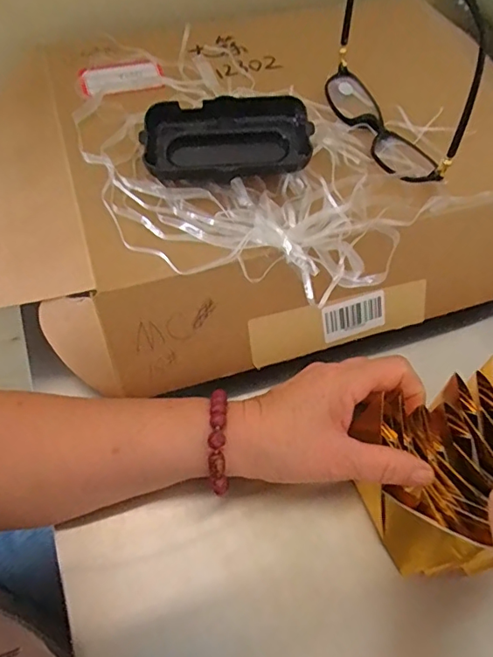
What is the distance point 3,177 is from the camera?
0.380m

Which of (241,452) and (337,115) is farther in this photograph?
(337,115)

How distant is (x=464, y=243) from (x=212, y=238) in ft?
0.610

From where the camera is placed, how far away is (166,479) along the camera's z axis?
32.4 centimetres

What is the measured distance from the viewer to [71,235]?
33.1 cm

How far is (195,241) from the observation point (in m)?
0.326

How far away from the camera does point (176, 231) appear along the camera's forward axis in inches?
12.94

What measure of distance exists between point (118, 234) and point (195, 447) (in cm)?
14.4

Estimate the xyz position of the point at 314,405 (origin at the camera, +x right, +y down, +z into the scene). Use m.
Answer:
(0.041, 0.046, 0.304)

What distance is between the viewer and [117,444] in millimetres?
300

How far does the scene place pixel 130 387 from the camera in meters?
0.349

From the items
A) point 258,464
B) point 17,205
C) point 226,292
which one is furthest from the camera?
point 17,205

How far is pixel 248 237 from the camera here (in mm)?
316

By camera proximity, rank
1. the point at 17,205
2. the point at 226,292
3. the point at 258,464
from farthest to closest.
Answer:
the point at 17,205, the point at 226,292, the point at 258,464

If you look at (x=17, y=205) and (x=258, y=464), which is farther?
(x=17, y=205)

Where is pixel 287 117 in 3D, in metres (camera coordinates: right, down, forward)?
(0.028, -0.144, 0.347)

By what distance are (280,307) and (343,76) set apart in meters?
0.201

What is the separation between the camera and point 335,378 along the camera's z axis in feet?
1.022

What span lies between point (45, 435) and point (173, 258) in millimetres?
133

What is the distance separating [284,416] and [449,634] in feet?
0.766

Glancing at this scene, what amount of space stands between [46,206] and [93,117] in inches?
3.01

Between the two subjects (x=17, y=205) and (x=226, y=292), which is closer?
(x=226, y=292)

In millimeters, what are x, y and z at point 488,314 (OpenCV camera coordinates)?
(214, -12, 448)
